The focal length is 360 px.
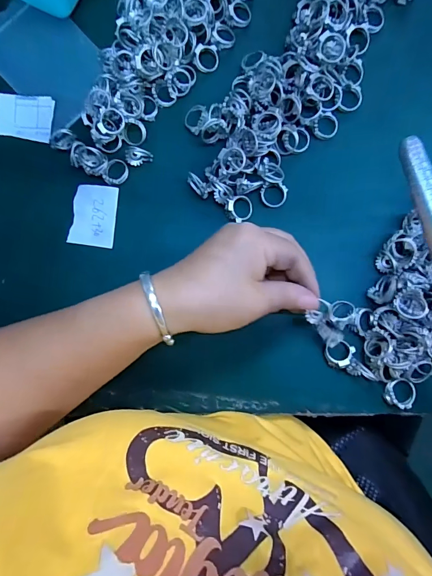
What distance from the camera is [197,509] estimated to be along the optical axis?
0.540 ft

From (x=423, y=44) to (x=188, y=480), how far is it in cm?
38.1

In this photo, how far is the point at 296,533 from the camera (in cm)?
17.6

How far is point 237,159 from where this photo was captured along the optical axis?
0.955 ft

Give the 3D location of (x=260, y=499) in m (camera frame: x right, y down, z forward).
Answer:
(0.023, 0.109, 0.186)

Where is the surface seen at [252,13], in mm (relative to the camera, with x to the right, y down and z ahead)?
(32, -238, 312)

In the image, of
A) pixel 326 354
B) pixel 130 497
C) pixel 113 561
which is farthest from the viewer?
pixel 326 354

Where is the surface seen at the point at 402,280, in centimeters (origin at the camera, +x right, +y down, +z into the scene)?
(14.2, -0.5, 27.4)

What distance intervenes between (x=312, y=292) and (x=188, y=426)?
0.413 feet

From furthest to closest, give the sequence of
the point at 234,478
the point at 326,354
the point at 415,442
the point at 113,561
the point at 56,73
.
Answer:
the point at 415,442 → the point at 56,73 → the point at 326,354 → the point at 234,478 → the point at 113,561

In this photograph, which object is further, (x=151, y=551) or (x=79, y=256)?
(x=79, y=256)

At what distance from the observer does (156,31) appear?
29.2cm

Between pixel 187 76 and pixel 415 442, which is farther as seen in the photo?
pixel 415 442

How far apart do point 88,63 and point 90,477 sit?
12.97 inches

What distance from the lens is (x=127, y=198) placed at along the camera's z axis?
310 mm

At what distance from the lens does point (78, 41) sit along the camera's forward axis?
1.052 ft

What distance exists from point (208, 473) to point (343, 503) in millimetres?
80

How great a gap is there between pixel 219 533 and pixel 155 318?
0.118 m

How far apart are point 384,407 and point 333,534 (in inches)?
5.35

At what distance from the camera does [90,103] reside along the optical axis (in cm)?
29.8

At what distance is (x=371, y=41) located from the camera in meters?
0.307

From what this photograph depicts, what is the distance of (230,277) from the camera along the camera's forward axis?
0.730 ft
